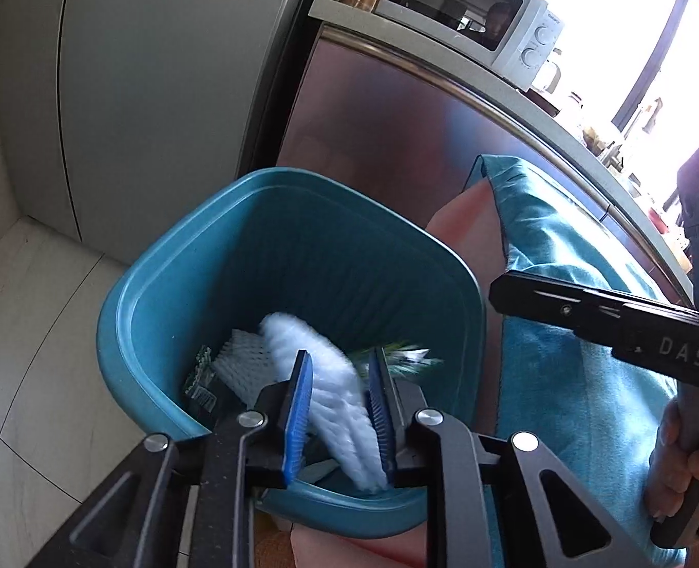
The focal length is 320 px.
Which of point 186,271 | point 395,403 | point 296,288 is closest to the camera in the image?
point 395,403

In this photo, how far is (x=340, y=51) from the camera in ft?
1.420

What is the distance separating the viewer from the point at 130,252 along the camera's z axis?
2.425 ft

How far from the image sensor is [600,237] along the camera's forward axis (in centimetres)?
32.5

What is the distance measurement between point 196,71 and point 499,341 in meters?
0.560

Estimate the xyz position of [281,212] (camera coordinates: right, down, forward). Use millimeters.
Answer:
(-51, -54, 231)

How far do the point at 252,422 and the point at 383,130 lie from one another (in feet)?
1.865

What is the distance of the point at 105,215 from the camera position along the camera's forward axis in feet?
2.112

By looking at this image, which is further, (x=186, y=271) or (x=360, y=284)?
(x=360, y=284)

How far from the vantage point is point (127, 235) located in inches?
27.10

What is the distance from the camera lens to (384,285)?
0.255 m

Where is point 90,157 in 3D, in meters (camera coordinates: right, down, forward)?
(-0.610, -0.297, 0.513)

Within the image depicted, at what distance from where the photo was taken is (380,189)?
24.77 inches

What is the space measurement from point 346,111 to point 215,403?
0.513 metres

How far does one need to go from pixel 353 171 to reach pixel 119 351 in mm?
577

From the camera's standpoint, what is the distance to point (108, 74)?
0.372 meters

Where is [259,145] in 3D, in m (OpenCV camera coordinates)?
(-0.178, -0.275, 0.565)

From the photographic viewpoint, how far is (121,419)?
569 millimetres

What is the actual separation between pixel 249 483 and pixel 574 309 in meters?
0.130

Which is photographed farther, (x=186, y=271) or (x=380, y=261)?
(x=380, y=261)

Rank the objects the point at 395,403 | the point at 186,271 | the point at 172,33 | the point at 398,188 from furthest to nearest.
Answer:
the point at 398,188
the point at 172,33
the point at 186,271
the point at 395,403

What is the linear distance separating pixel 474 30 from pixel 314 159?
1.564 feet

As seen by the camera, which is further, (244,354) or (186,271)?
(244,354)
